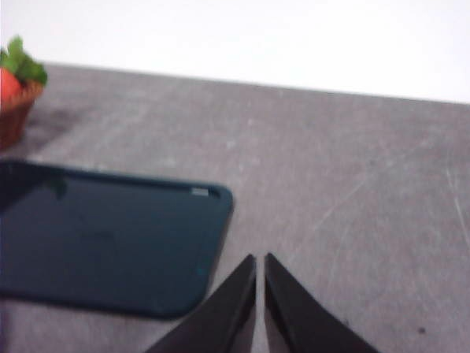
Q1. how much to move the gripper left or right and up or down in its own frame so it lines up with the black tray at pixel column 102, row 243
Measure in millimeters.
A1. 132 mm left, then 87 mm down

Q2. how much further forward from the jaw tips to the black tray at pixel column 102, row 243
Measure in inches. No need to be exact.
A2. 6 in

